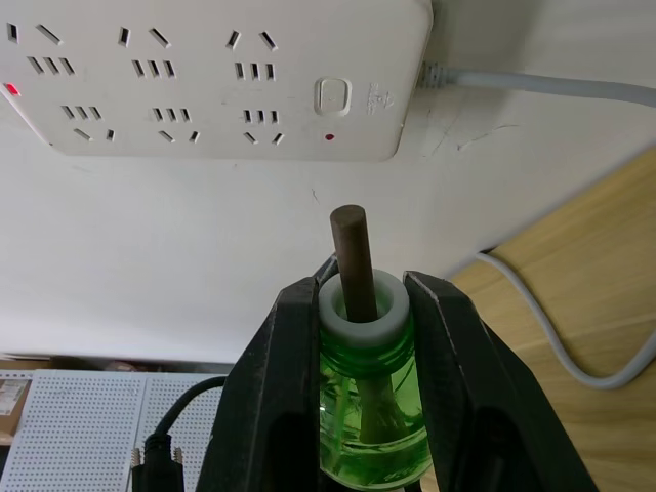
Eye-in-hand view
I'd like the distance from the camera to point 625,177.
~283 mm.
What is the true 3D distance from point 376,14 to point 222,411?
~140 mm.
Estimate the camera's range to point 623,454.
~259 mm.
Depth of point 330,426 from the viewer?
~95 mm.
